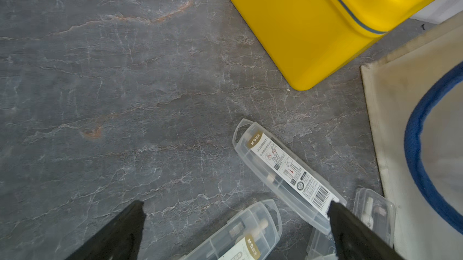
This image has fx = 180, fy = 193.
Question: Is the blue strap within a radius of 20 inches around the gripper fingertips? Answer yes or no.
Answer: Yes

Question: The yellow box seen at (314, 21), left of the hand or right of it? Answer in a sentence.
Answer: In this image, the yellow box sits on the gripper's right.

Question: What is the projected distance from the fingertips to the yellow box along the approach direction? Answer in a sentence.
Answer: The along-axis distance from the fingertips to the yellow box works out to 5.2 inches.

